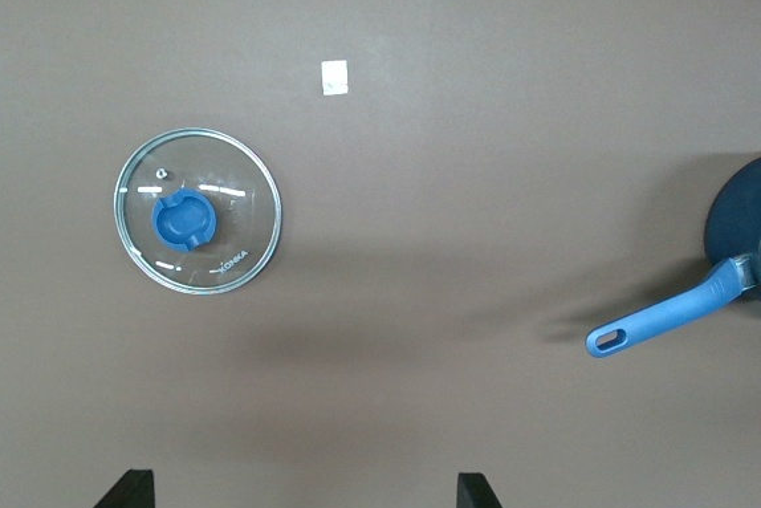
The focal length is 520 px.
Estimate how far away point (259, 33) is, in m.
0.492
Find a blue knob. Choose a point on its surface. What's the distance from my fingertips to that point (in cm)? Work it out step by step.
Where the fingertips would meet: pixel (308, 482), depth ≈ 16.4 cm
Blue knob: pixel (184, 215), depth ≈ 49.0 cm
Forward = object depth - fingertip depth = 49.0 - 16.4 = 32.6 cm
Right of the fingertips ≈ -13.8 cm
Down from the fingertips ≈ -13.2 cm
Straight-line distance = √(forward² + right² + down²) = √(32.6² + (-13.8)² + (-13.2)²) = 37.8 cm
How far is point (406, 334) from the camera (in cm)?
57.0
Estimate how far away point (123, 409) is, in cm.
59.4
